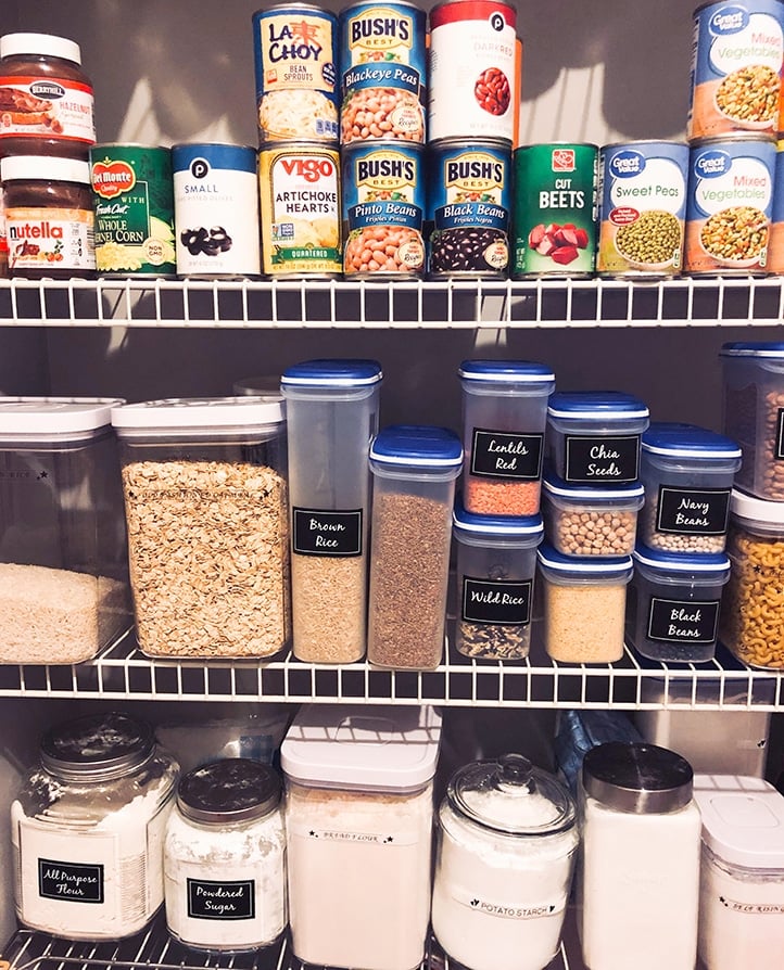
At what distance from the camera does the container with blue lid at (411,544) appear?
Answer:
~106.0 centimeters
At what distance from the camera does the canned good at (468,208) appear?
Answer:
~104.8 centimeters
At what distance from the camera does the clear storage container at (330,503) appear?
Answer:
~107.0 centimeters
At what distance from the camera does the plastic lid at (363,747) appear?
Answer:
~113.7 centimeters
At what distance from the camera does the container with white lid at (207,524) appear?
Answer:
~106.5 centimeters
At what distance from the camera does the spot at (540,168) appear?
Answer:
~104.8 centimeters
